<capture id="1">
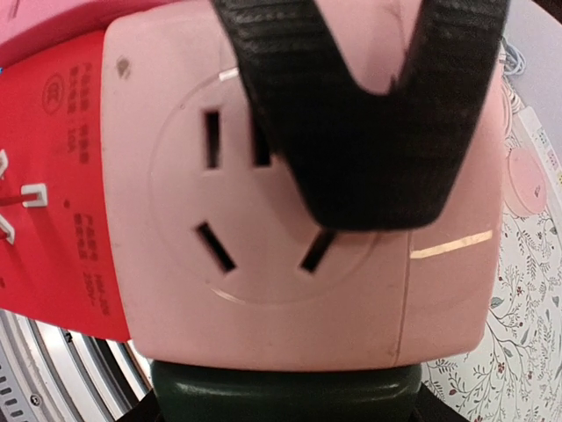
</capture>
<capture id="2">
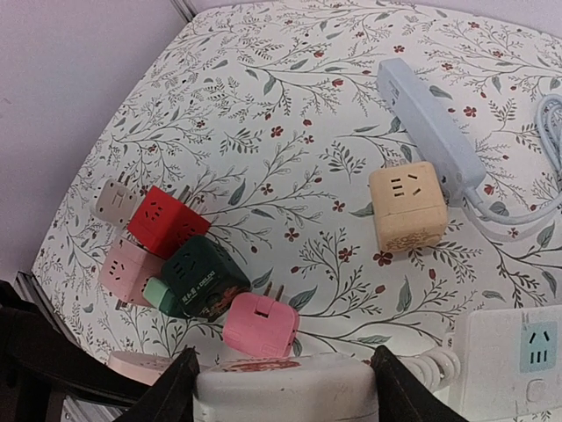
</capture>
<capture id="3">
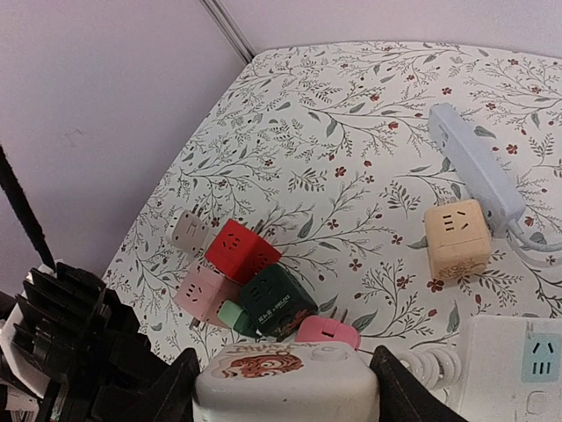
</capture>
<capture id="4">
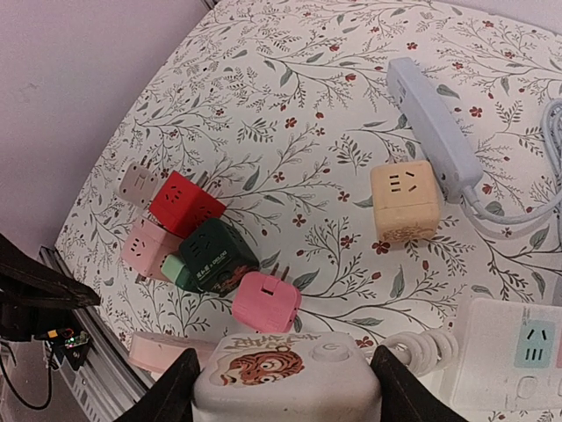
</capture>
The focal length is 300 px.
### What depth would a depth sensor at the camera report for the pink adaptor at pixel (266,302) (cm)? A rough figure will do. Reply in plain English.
Relative to the camera, the pink adaptor at pixel (266,302) sits at a depth of 29 cm.

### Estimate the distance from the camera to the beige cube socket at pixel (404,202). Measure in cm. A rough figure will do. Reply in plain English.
In this image, the depth of the beige cube socket at pixel (404,202) is roughly 23 cm.

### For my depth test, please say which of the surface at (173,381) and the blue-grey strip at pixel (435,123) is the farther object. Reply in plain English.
Of the surface at (173,381) and the blue-grey strip at pixel (435,123), the more distant from the viewpoint is the blue-grey strip at pixel (435,123).

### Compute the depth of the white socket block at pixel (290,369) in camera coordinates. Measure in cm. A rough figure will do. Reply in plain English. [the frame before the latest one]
From where the picture was taken, the white socket block at pixel (290,369) is about 8 cm away.

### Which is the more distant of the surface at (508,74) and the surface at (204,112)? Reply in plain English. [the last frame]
Between the surface at (508,74) and the surface at (204,112), the one lying at greater depth is the surface at (204,112).

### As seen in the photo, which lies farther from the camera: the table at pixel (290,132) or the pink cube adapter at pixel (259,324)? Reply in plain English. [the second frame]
Depth comparison of the table at pixel (290,132) and the pink cube adapter at pixel (259,324): the farther is the table.

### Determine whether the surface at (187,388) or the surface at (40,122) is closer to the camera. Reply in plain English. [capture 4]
Measured from the camera, the closer of the surface at (187,388) and the surface at (40,122) is the surface at (187,388).

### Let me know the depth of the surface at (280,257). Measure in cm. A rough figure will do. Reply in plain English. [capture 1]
From the lens, the surface at (280,257) is about 4 cm away.

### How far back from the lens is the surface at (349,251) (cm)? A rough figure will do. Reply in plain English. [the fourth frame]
The distance from the camera to the surface at (349,251) is 29 cm.

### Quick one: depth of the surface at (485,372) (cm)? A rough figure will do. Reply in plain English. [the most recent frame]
The distance between the lens and the surface at (485,372) is 14 cm.

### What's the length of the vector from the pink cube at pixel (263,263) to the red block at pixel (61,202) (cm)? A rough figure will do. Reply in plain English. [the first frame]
Going straight from the pink cube at pixel (263,263) to the red block at pixel (61,202) covers 4 cm.

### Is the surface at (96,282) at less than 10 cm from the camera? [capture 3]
yep

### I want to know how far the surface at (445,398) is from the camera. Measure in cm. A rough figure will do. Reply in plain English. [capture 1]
The camera's distance to the surface at (445,398) comes out to 25 cm.

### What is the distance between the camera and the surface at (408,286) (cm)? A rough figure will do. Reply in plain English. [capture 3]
The depth of the surface at (408,286) is 29 cm.

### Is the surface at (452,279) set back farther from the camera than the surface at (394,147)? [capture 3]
nope

